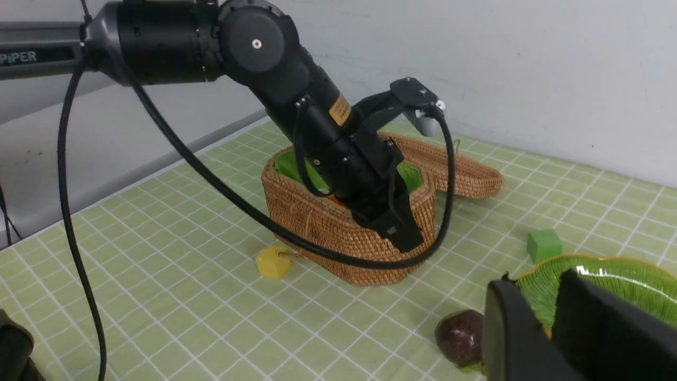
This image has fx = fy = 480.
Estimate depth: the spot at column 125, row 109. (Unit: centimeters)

125.1 cm

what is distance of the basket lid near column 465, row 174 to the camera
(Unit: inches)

30.9 in

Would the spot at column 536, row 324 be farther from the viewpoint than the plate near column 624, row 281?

no

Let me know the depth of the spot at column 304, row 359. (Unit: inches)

23.2 in

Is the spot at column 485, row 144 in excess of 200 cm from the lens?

no

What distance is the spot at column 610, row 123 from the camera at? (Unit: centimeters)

81.8 cm

